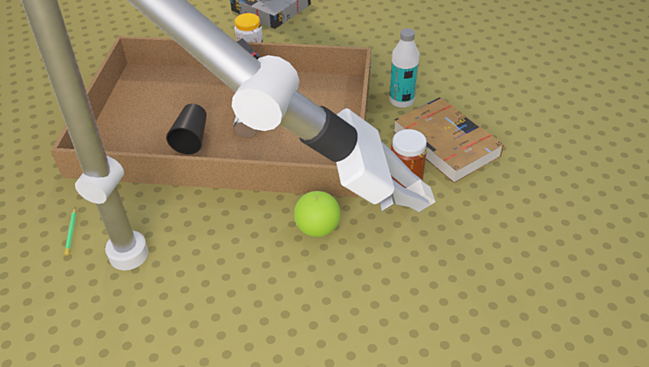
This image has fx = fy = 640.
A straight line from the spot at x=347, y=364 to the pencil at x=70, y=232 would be 0.57 metres long.
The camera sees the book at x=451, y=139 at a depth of 1.31 metres.
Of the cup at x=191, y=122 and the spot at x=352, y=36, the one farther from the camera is the spot at x=352, y=36.
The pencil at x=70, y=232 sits 1.19 metres from the camera.
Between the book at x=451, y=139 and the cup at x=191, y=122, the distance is 0.53 metres.
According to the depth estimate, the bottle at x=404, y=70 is 1.37 metres from the camera.
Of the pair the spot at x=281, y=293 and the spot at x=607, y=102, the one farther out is the spot at x=607, y=102.
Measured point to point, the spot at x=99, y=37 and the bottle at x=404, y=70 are 0.81 metres apart.
